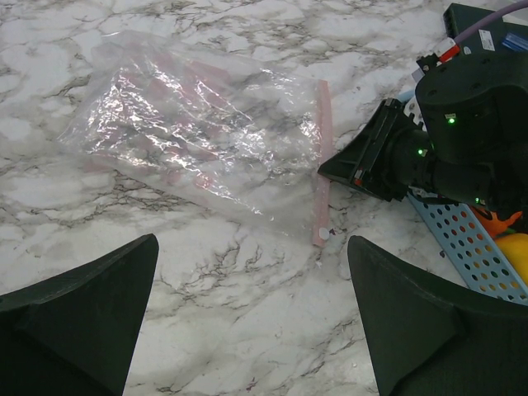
please estimate depth for the blue basket at x=462, y=247
Measure in centimeters. Round it. Format: JSON
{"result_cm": 39}
Is the target, the zip-top bag at x=190, y=124, left or right of where the fingers are? Format: JSON
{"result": "left"}
Robot, how far forward along the approach axis is the zip-top bag at x=190, y=124 from your fingertips? Measure in centimeters. Round it. Format: JSON
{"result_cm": 28}
How far to the side of the end effector does the blue basket at x=462, y=247 lie? Measure in centimeters. Round it. Format: JSON Use signs: + is left.
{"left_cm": -25}
